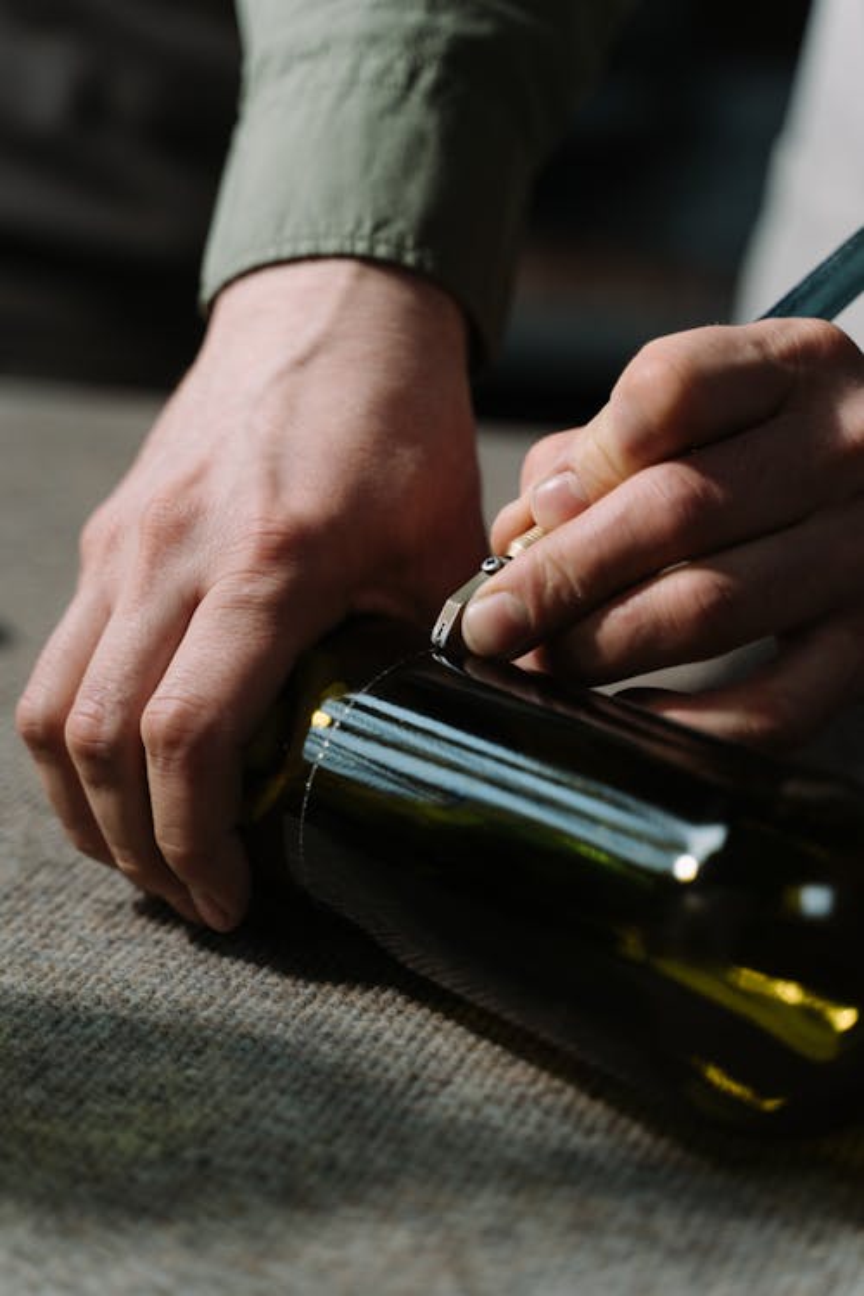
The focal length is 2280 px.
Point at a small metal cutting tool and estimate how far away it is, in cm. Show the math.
Location: (465, 593)
Endpoints: (434, 648), (531, 527)
Apparent size = sqrt((531 - 434)**2 + (648 - 527)**2) = 155 px
True size ~ 3.7 cm
Distance = focal length * true size / apparent size = 2280 * 3.7 / 155 = 54.4 cm
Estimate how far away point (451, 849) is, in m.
0.492
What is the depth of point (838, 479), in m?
0.541
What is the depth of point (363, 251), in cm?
67.0
